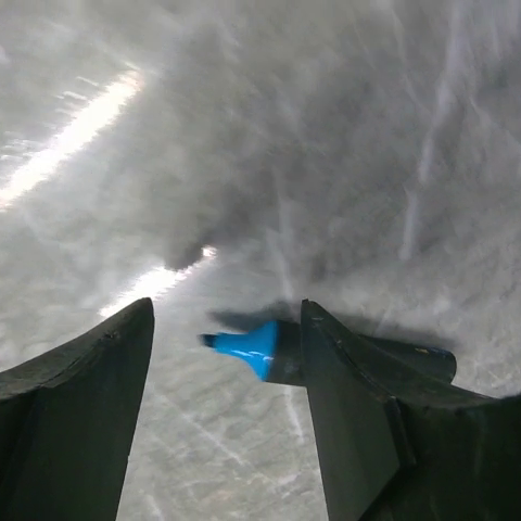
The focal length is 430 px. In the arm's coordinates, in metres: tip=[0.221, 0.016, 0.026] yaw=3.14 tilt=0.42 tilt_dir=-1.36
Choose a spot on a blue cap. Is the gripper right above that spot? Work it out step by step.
Blue cap: pixel (254, 346)
Spot straight below the gripper: (230, 284)
Offset right in the picture ≈ 0.011 m
Offset up in the picture ≈ -0.019 m
Picture right, in the arm's axes = (cos(yaw), sin(yaw)) = (cos(3.14), sin(3.14)) = (-1.000, 0.002)
Picture up, in the arm's axes = (-sin(yaw), cos(yaw)) = (-0.002, -1.000)
Move = offset right × picture right + offset up × picture up = 0.011 × (-1.000, 0.002) + (-0.019) × (-0.002, -1.000) = (-0.011, 0.019) m
Target = tip + move = (0.221, 0.016) + (-0.011, 0.019) = (0.210, 0.035) m
Length of the move = √((-0.011)² + 0.019²) = 0.022 m
Lined up (within 0.02 m)? 0.022 ≥ 0.02, so no
